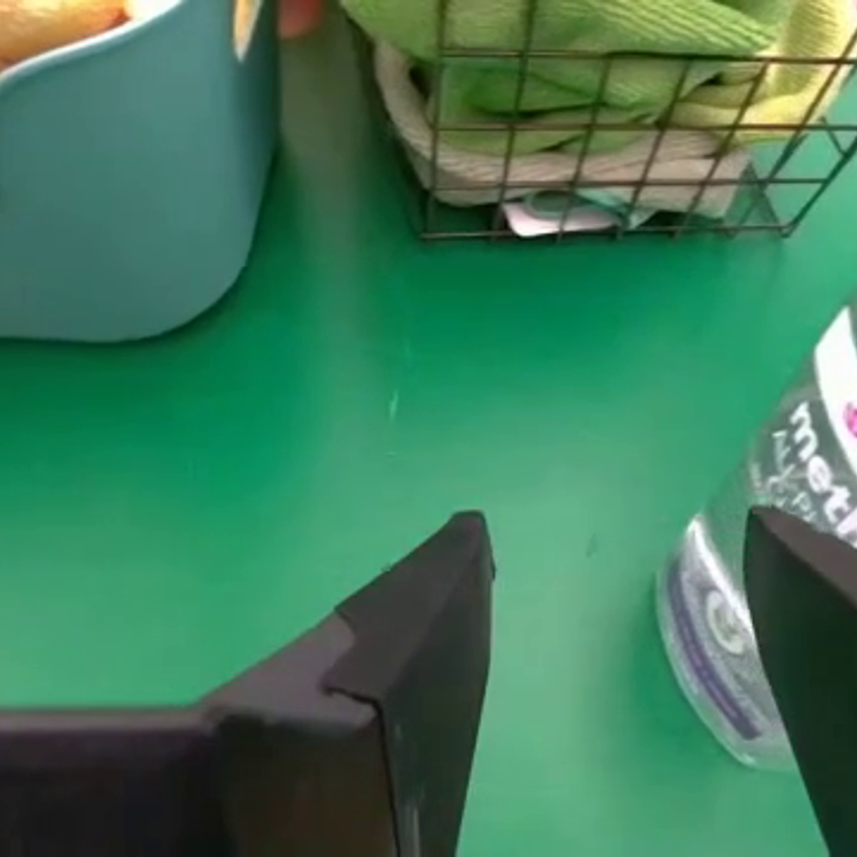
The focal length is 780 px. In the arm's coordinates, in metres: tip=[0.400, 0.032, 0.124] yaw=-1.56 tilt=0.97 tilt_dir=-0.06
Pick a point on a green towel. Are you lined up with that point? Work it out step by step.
Green towel: at (560, 82)
Spot straight below the gripper: (524, 755)
Error right in the picture: about -0.001 m
Error up in the picture: about 0.176 m
Picture right, in the arm's axes = (cos(yaw), sin(yaw)) = (cos(-1.56), sin(-1.56)) = (0.011, -1.000)
Picture up, in the arm's axes = (-sin(yaw), cos(yaw)) = (1.000, 0.011)
Move = error right * picture right + error up * picture up = -0.001 * (0.011, -1.000) + 0.176 * (1.000, 0.011) = (0.176, 0.003) m
New position = tip + move = (0.400, 0.032) + (0.176, 0.003) = (0.576, 0.035) m
Distance to move = sqrt(0.176^2 + 0.003^2) = 0.176 m
Lined up (within 0.02 m)? 0.176 >= 0.02, so no
